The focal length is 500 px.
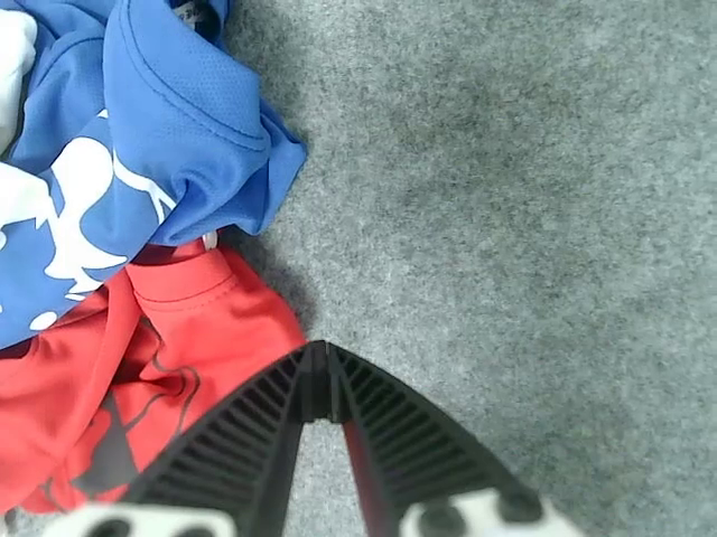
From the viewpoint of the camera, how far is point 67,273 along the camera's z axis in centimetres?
19.6

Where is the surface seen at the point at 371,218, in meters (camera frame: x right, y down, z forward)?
(0.007, -0.024, 0.235)

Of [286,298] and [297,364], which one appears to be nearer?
[297,364]

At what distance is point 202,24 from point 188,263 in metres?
0.102

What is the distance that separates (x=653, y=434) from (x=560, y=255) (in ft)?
0.300

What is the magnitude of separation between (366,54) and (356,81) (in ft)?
0.041

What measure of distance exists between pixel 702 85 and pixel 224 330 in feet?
0.748

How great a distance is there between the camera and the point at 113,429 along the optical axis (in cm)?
22.5

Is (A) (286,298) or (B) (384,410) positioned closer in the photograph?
(B) (384,410)

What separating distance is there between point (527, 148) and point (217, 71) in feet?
0.444

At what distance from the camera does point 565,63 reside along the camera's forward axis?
0.221 meters

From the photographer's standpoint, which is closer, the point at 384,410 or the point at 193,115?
the point at 384,410

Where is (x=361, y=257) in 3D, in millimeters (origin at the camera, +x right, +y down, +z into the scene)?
(2, -5, 237)

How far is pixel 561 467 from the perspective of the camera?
234 millimetres

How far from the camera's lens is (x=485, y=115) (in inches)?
8.92

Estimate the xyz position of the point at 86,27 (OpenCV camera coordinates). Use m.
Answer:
(-0.118, -0.106, 0.221)

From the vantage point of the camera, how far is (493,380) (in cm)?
23.4

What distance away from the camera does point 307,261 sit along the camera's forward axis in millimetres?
239

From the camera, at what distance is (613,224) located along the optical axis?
0.225m

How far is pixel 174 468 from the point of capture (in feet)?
0.281

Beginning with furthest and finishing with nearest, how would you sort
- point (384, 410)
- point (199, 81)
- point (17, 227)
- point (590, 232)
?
point (590, 232)
point (17, 227)
point (199, 81)
point (384, 410)

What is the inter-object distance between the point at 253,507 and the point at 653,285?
211mm

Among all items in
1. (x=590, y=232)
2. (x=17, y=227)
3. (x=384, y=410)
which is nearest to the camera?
(x=384, y=410)
